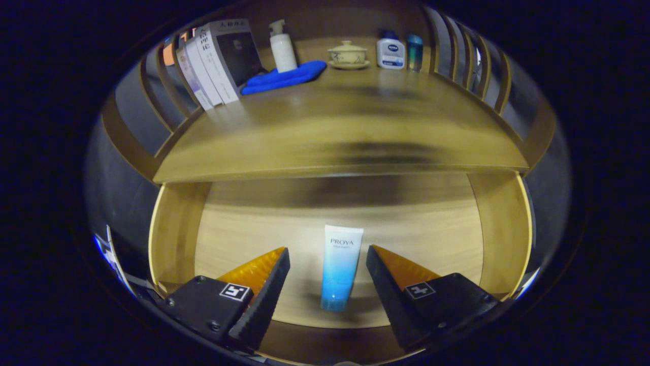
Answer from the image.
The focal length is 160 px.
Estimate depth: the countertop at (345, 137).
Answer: 4.6 in or so.
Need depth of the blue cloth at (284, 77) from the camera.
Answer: 8.0 in, roughly.
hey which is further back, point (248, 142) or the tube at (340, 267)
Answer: The tube at (340, 267) is the farther one.
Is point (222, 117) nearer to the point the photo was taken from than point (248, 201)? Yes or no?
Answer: yes
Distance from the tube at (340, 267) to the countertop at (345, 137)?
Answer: About 6.0 in.
